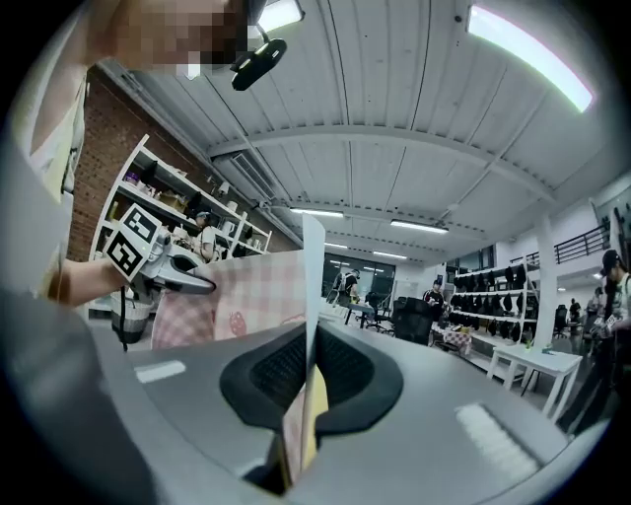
the surface at <276, 280>/the surface at <402, 284> farther from lens = the surface at <402, 284>
distance camera to the surface at <329, 112> = 1.34 metres
the cloth seen at <256, 290> distance from lens = 0.22 metres
